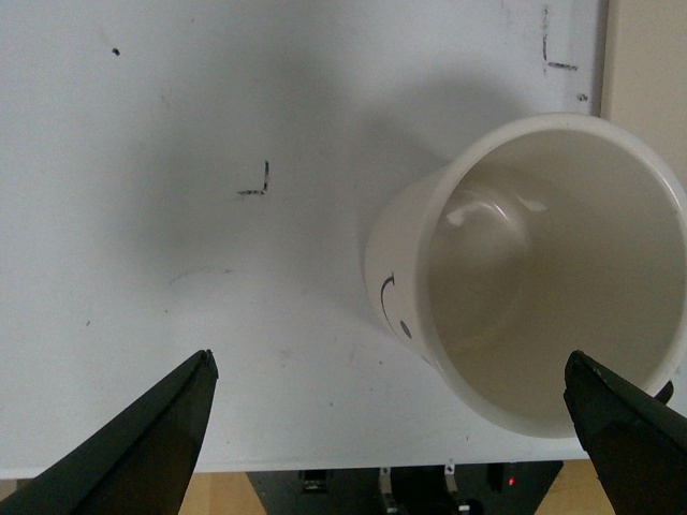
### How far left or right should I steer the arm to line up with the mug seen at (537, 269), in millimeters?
right 82

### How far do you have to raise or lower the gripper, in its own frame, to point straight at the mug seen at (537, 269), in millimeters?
down 33

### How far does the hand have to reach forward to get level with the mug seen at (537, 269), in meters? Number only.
0.094

